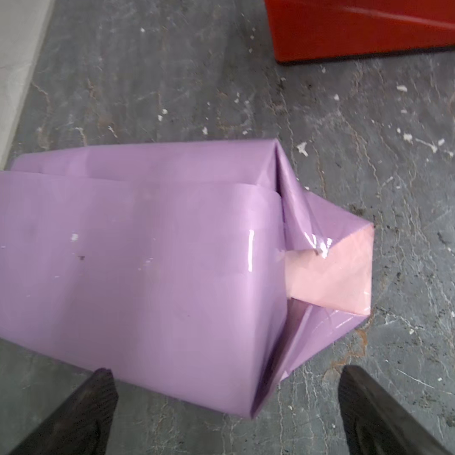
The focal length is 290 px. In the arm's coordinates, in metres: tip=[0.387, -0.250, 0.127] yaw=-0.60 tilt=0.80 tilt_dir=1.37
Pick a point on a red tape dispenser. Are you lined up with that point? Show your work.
Red tape dispenser: at (385, 20)
Going straight down, the gripper lands at: (258, 366)
Offset right in the picture ≈ 0.083 m
Offset up in the picture ≈ 0.199 m
Picture right, in the arm's axes = (cos(yaw), sin(yaw)) = (cos(-0.60), sin(-0.60)) = (0.825, -0.565)
Picture up, in the arm's axes = (-sin(yaw), cos(yaw)) = (0.565, 0.825)
Move = offset right × picture right + offset up × picture up = 0.083 × (0.825, -0.565) + 0.199 × (0.565, 0.825) = (0.181, 0.117) m
Target = tip + move = (0.387, -0.250) + (0.181, 0.117) = (0.568, -0.133) m
Length of the move = √(0.181² + 0.117²) = 0.216 m
Lined up (within 0.02 m)? 0.216 ≥ 0.02, so no
